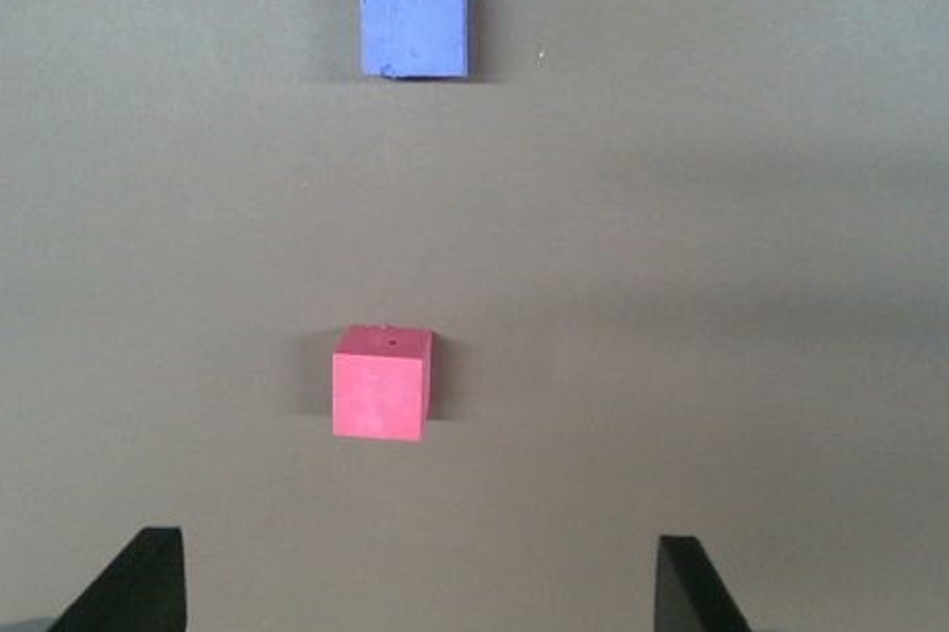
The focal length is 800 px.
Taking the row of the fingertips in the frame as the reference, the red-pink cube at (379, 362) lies above it.
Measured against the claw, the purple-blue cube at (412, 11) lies left.
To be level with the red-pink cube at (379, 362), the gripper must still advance 36 cm.
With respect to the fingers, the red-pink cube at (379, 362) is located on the left.
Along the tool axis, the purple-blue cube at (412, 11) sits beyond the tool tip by 33 cm.
